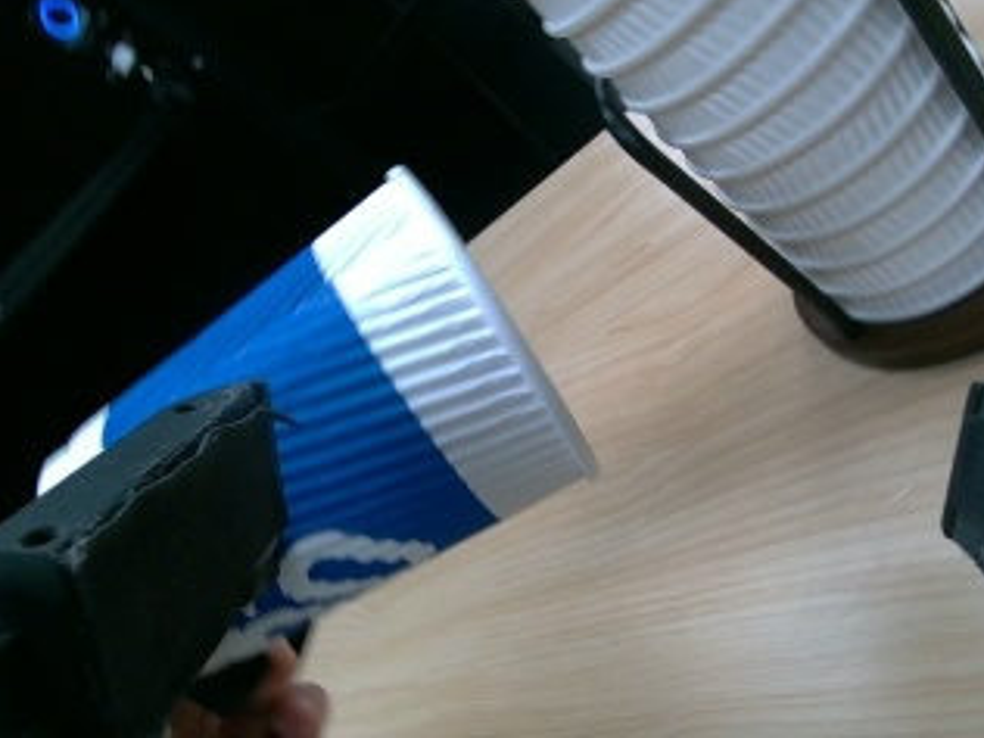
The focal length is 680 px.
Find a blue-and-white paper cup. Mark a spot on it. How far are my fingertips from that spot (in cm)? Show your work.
Where the fingertips would meet: at (609, 403), depth ≈ 11.2 cm
Blue-and-white paper cup: at (431, 440), depth ≈ 11.7 cm
Forward = object depth - fingertip depth = 11.7 - 11.2 = 0.5 cm
Right of the fingertips ≈ -3.0 cm
Down from the fingertips ≈ 0.7 cm
Distance = sqrt(forward^2 + right^2 + down^2) = sqrt(0.5^2 + (-3.0)^2 + 0.7^2) = 3.1 cm
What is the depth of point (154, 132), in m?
1.185
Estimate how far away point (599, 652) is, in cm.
26.5
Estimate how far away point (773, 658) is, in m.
0.208
